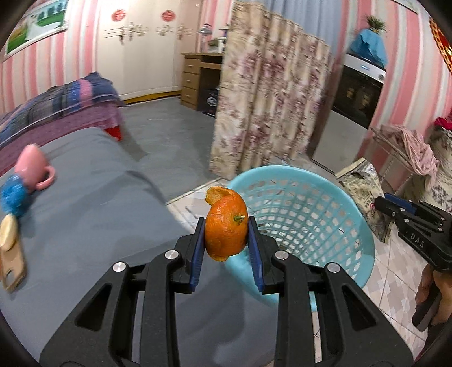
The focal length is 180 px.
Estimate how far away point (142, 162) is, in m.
1.089
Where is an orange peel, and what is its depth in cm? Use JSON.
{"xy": [226, 229], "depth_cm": 10.0}
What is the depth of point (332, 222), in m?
0.289
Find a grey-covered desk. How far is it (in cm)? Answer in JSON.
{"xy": [85, 226], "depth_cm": 16.3}
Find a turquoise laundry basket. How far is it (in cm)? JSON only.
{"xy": [305, 209], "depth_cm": 33.5}
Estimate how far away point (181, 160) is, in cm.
116.2
